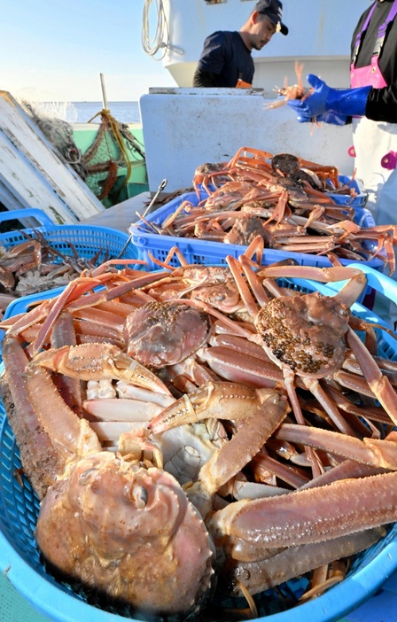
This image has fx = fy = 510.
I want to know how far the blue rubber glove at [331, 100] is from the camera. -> 1.32 meters
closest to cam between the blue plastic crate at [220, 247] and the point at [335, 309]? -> The point at [335, 309]
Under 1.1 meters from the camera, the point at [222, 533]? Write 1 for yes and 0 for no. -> 1
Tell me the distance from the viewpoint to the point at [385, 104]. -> 1.18 meters
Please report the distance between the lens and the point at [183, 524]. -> 0.54 meters
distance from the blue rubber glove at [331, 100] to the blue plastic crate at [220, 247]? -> 0.63 meters
